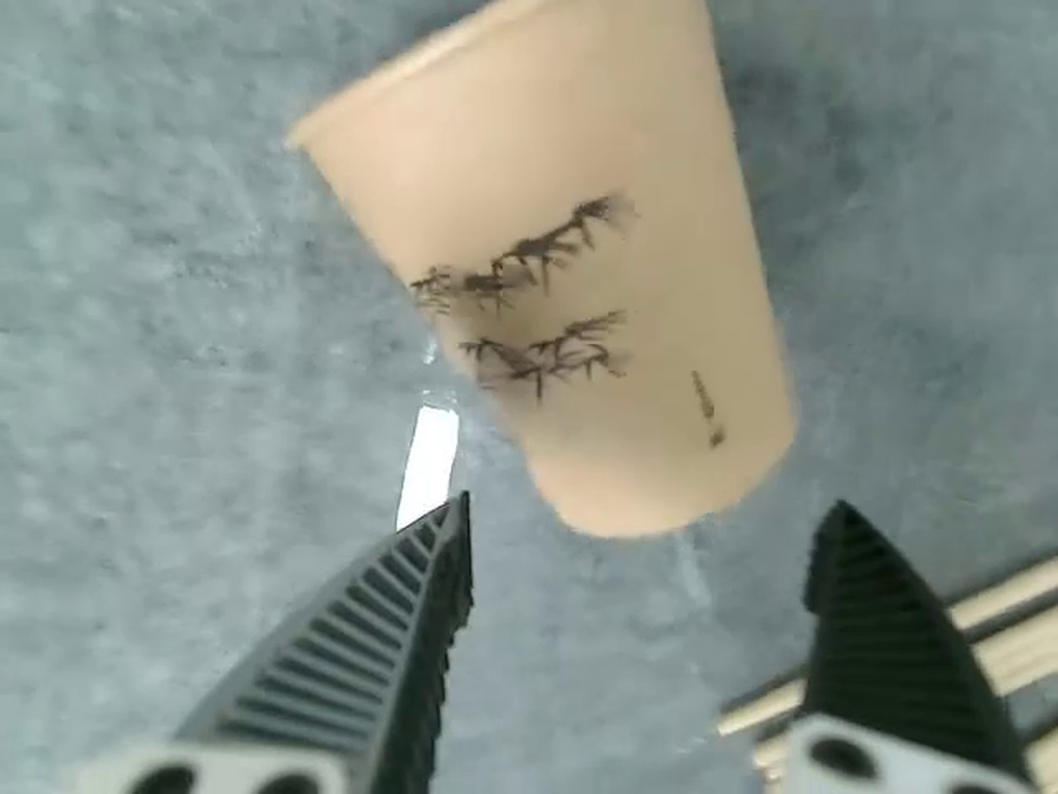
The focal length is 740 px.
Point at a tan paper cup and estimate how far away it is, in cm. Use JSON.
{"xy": [534, 166], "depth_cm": 10.3}
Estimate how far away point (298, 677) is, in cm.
8.8
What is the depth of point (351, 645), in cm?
9.3
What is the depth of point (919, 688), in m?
0.083
